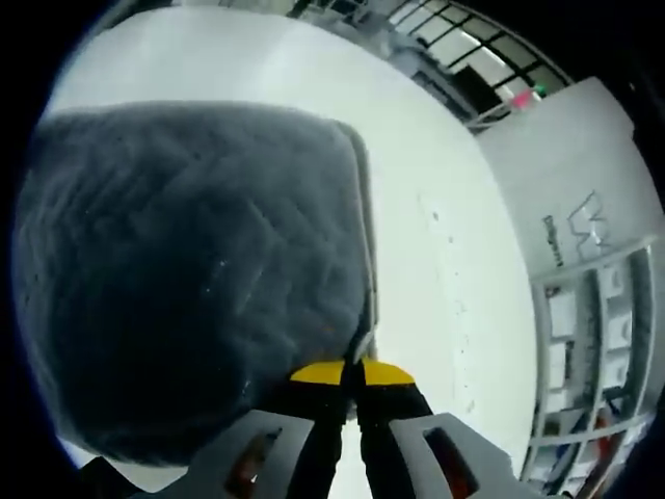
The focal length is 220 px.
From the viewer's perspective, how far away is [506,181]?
177.8 cm

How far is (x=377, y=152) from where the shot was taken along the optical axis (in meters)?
0.205

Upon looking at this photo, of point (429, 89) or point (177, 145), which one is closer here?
point (177, 145)

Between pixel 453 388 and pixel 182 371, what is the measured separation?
8.71 inches

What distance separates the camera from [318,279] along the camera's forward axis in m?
0.109

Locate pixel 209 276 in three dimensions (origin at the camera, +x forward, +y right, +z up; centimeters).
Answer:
(7.9, -5.7, -0.7)

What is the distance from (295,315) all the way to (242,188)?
65 millimetres

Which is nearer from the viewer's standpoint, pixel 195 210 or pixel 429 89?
pixel 195 210

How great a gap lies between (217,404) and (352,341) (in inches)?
2.95

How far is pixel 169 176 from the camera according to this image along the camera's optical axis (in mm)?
74

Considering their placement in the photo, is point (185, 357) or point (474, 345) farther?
point (474, 345)

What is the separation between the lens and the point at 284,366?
0.087 meters

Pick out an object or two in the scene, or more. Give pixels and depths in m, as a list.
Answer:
- table (436, 239): 0.220 m

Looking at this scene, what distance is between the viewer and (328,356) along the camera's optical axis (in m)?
0.100

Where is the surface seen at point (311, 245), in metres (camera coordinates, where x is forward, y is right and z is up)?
(0.109, -0.018, 0.007)

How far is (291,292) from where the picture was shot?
100mm

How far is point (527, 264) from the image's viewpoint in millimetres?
1695

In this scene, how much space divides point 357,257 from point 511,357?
0.398 m
